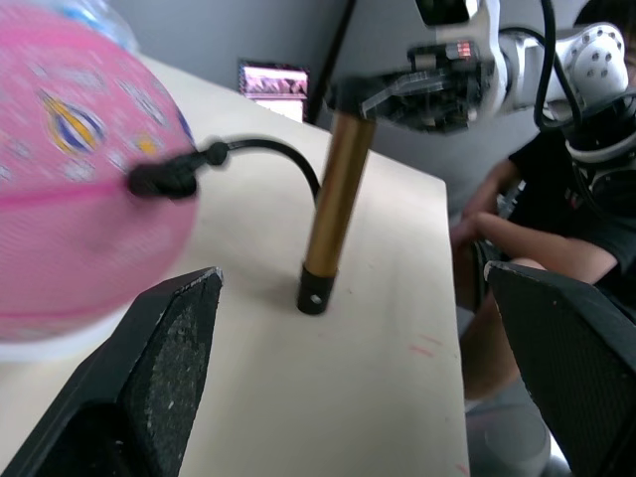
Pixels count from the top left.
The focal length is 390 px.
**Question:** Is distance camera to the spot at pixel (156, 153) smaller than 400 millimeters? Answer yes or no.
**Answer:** Yes.

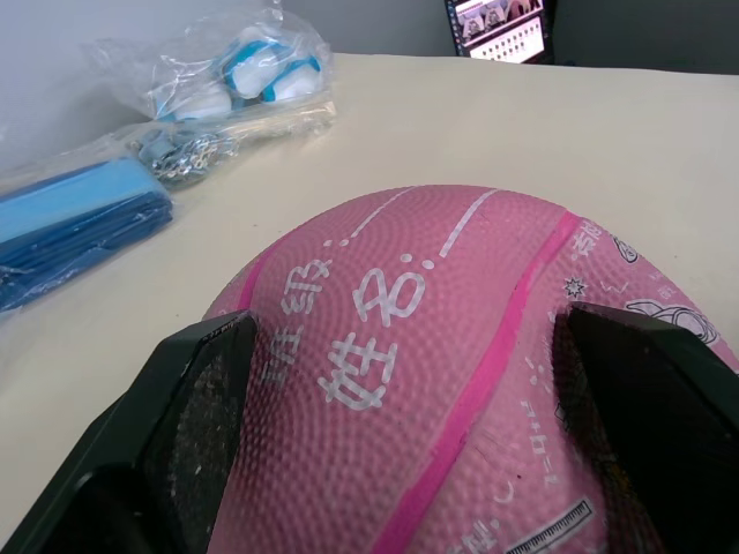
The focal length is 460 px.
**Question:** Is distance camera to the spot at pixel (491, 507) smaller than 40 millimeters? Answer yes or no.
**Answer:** No.

